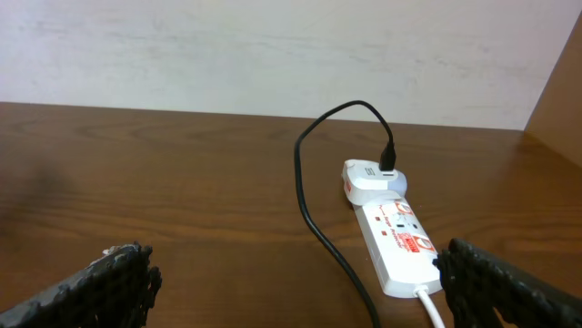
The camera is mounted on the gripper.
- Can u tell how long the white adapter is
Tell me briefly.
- 15.6 centimetres, roughly.
